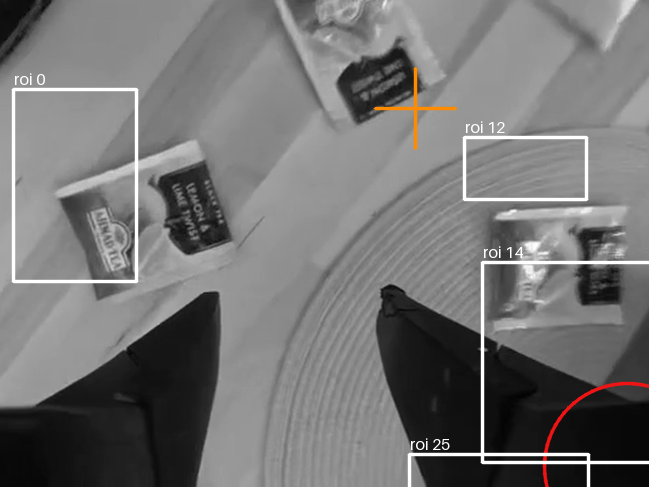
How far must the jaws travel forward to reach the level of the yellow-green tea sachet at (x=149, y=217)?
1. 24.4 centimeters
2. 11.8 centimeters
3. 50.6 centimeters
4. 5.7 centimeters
2
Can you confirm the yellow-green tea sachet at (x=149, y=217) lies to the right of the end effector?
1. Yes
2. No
2
